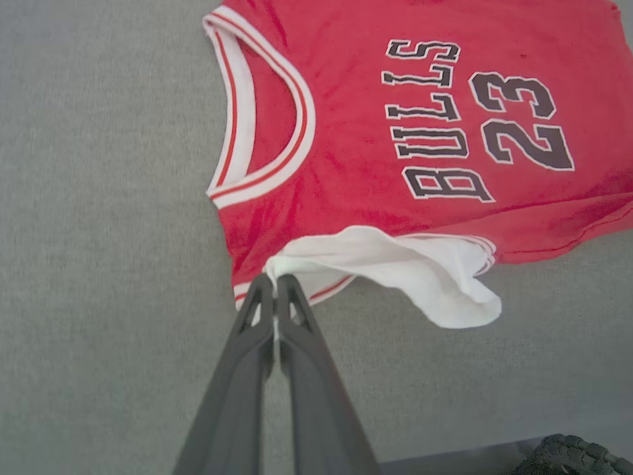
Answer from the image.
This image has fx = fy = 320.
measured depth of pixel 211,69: 25.7 centimeters.
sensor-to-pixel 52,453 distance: 18.2 centimeters.
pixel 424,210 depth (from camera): 24.8 centimeters.
